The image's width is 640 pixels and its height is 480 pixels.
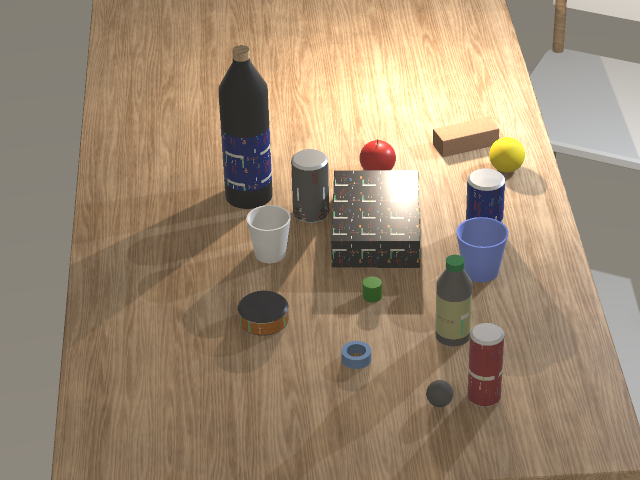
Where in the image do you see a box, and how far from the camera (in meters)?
[375, 219], 3.040 meters

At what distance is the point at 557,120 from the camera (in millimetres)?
4028

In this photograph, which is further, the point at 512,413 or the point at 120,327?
the point at 120,327

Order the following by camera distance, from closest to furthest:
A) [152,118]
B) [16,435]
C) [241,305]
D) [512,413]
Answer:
[512,413] → [241,305] → [152,118] → [16,435]

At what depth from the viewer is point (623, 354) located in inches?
159.65

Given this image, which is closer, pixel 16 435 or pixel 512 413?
pixel 512 413

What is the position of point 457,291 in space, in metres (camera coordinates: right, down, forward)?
(0.221, 0.083, 2.781)

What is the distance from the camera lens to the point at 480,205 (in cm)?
302.1

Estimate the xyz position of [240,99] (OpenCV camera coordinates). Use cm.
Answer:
(-14.0, -24.7, 303.6)

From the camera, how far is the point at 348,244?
2993 millimetres

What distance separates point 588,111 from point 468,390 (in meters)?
1.488

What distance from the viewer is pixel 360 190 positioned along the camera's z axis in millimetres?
3113

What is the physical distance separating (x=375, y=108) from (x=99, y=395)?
0.967 metres

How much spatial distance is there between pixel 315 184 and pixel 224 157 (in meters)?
0.181

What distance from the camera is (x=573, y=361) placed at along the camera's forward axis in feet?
9.216

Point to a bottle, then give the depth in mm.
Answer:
(453, 303), 2793 mm

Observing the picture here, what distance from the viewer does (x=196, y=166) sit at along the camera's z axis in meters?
3.290

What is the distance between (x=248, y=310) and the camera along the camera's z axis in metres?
2.878

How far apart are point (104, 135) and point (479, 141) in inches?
28.80
